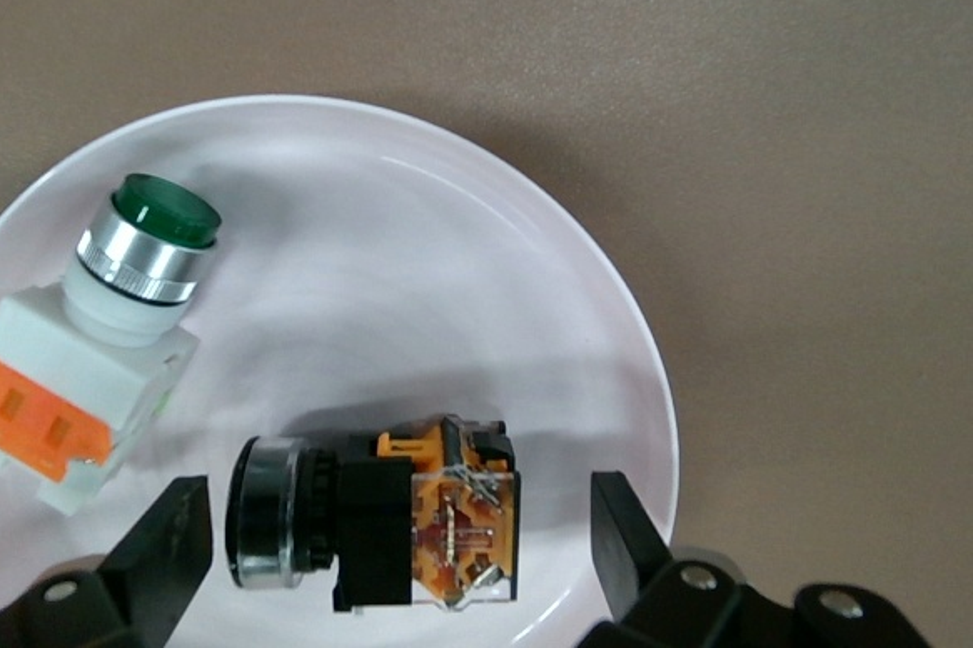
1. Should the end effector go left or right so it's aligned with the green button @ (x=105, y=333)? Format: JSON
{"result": "left"}
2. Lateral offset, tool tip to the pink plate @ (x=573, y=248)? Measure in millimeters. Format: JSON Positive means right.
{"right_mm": 42}
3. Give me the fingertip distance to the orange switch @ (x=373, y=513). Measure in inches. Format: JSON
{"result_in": 0.7}
